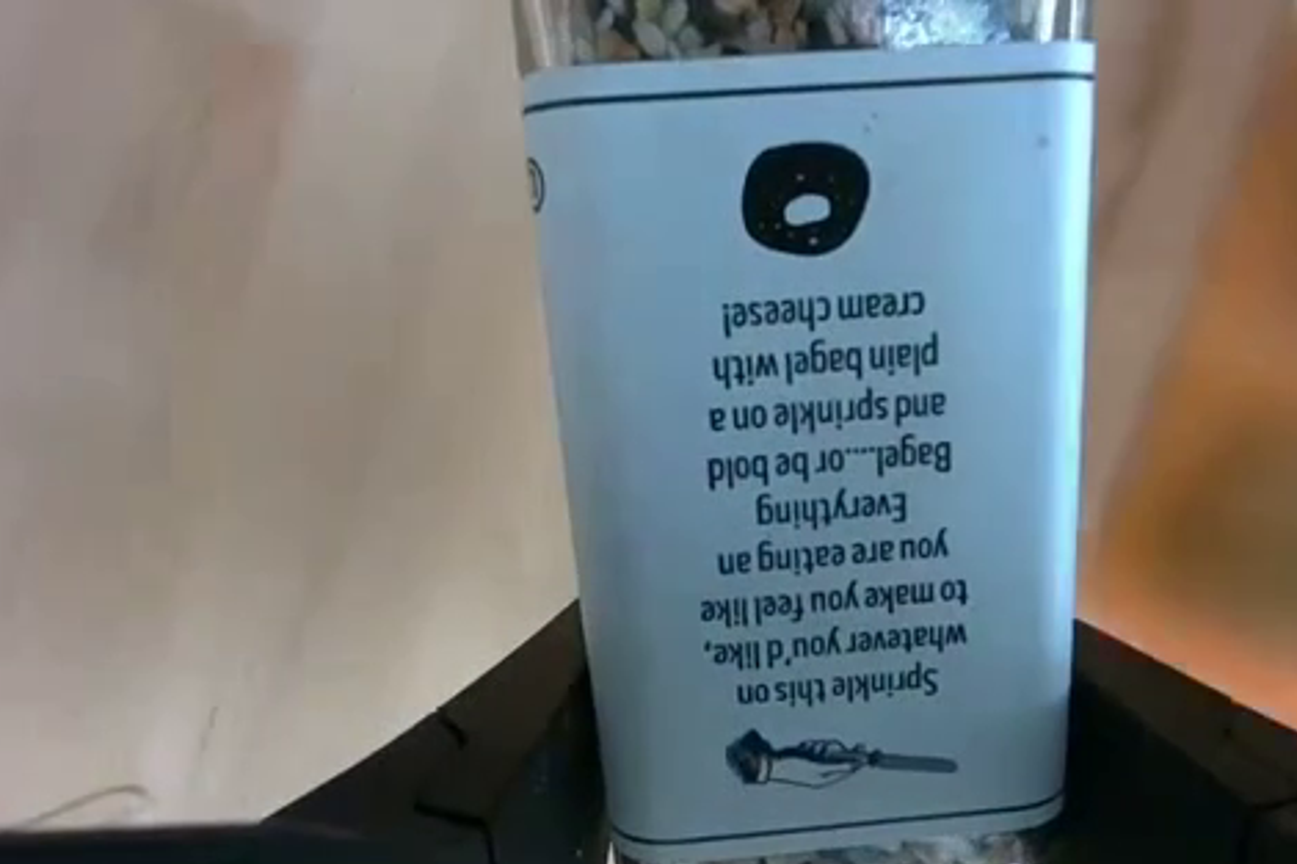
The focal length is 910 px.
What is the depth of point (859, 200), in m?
0.062
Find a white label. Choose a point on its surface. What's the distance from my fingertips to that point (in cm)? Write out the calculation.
Where the fingertips would meet: at (829, 644), depth ≈ 10.9 cm
White label: at (815, 208), depth ≈ 6.2 cm
Ahead = object depth − fingertip depth = 6.2 − 10.9 = -4.7 cm
Right of the fingertips ≈ -0.5 cm
Down from the fingertips ≈ -3.8 cm
Straight-line distance = √(ahead² + right² + down²) = √((-4.7)² + (-0.5)² + (-3.8)²) = 6.1 cm
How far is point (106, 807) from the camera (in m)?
0.131
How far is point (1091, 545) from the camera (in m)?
0.200
